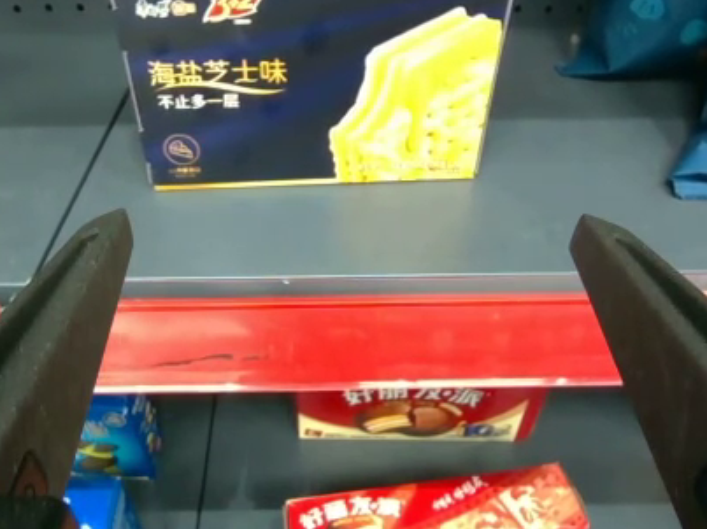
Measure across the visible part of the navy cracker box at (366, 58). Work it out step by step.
Actual size ≈ 18.6 cm
Opposite edges: (125, 67), (500, 54)
Apparent size = √((500 − 125)² + (67 − 54)²) = 375 px
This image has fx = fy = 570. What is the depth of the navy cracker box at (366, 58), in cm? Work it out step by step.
Depth = focal length × actual size ÷ apparent size = 570 × 18.6 ÷ 375 = 28.3 cm
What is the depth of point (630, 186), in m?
0.308
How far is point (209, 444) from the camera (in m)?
0.683
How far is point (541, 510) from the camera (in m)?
0.509
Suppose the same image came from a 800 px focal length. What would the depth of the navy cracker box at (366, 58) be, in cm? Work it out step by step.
Depth = focal length × actual size ÷ apparent size = 800 × 18.6 ÷ 375 = 39.7 cm
